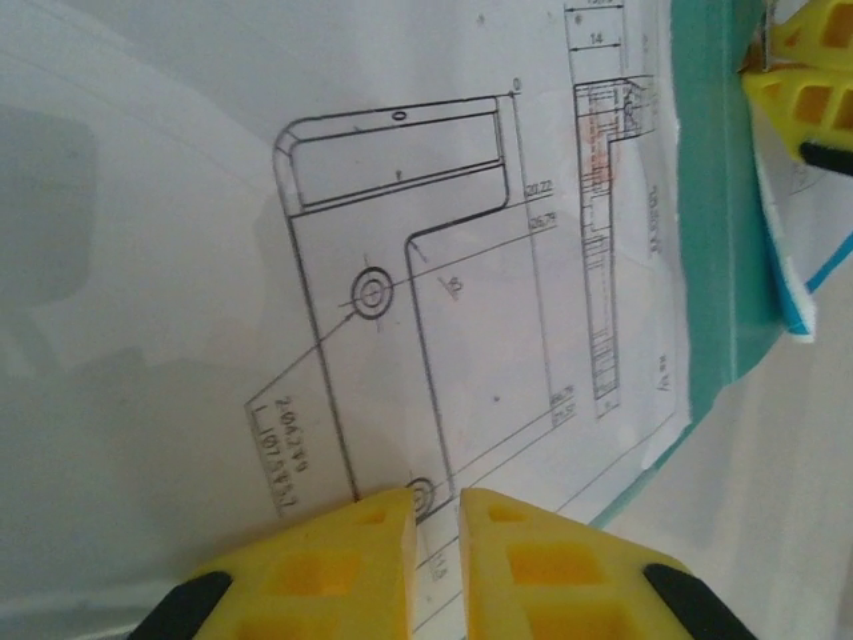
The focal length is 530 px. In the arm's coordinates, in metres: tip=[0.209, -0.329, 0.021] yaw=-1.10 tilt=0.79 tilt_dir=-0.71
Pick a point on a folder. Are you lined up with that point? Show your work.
Folder: pixel (720, 200)
Where the gripper would land if it went straight down: (409, 499)
Error right in the picture: about 0.129 m
Error up in the picture: about 0.058 m
Picture right, in the arm's axes = (cos(yaw), sin(yaw)) = (cos(-1.10), sin(-1.10)) = (0.454, -0.891)
Picture up, in the arm's axes = (-sin(yaw), cos(yaw)) = (0.891, 0.454)
Move = error right * picture right + error up * picture up = 0.129 * (0.454, -0.891) + 0.058 * (0.891, 0.454) = (0.110, -0.089) m
New position = tip + move = (0.209, -0.329) + (0.110, -0.089) = (0.319, -0.418) m
Length of the move = sqrt(0.110^2 + (-0.089)^2) = 0.141 m
Lined up (within 0.02 m)? 0.141 >= 0.02, so no
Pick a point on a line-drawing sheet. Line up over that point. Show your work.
Line-drawing sheet: pixel (440, 267)
Where the gripper would land if it went straight down: (409, 499)
Error right in the picture: about 0.008 m
Error up in the picture: about 0.043 m
Picture right, in the arm's axes = (cos(yaw), sin(yaw)) = (cos(-1.10), sin(-1.10)) = (0.454, -0.891)
Picture up, in the arm's axes = (-sin(yaw), cos(yaw)) = (0.891, 0.454)
Move = error right * picture right + error up * picture up = 0.008 * (0.454, -0.891) + 0.043 * (0.891, 0.454) = (0.042, 0.012) m
New position = tip + move = (0.209, -0.329) + (0.042, 0.012) = (0.251, -0.317) m
Length of the move = sqrt(0.042^2 + 0.012^2) = 0.044 m
Lined up before the move (within 0.02 m)? 0.044 >= 0.02, so no
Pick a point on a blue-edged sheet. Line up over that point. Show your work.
Blue-edged sheet: pixel (800, 314)
Where the gripper would land if it went straight down: (409, 499)
Error right in the picture: about 0.198 m
Error up in the picture: about 0.012 m
Picture right, in the arm's axes = (cos(yaw), sin(yaw)) = (cos(-1.10), sin(-1.10)) = (0.454, -0.891)
Picture up, in the arm's axes = (-sin(yaw), cos(yaw)) = (0.891, 0.454)
Move = error right * picture right + error up * picture up = 0.198 * (0.454, -0.891) + 0.012 * (0.891, 0.454) = (0.101, -0.171) m
New position = tip + move = (0.209, -0.329) + (0.101, -0.171) = (0.310, -0.500) m
Length of the move = sqrt(0.101^2 + (-0.171)^2) = 0.199 m
Lined up before the move (within 0.02 m)? 0.199 >= 0.02, so no
